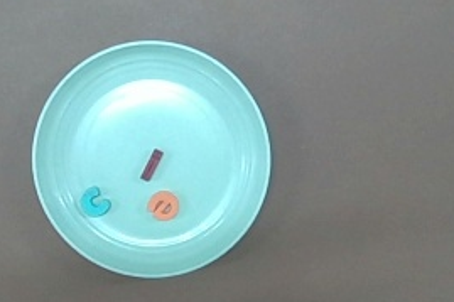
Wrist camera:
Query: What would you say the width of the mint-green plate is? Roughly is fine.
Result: 198 mm
